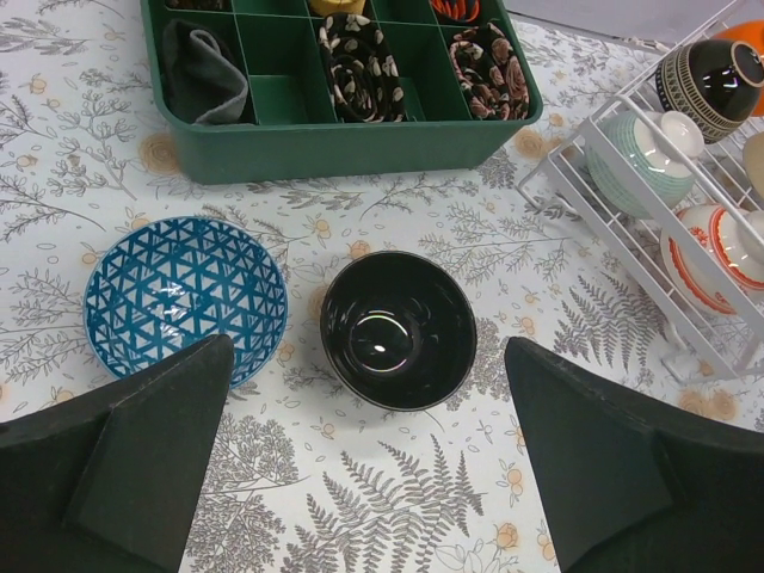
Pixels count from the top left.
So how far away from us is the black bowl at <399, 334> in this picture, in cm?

36.5 cm.

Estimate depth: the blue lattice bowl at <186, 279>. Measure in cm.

33.0 cm.

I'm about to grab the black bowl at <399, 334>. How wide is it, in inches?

4.3 in.

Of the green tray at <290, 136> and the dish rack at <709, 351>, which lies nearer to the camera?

The green tray.

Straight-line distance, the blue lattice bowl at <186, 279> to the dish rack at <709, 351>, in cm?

43.6 cm.

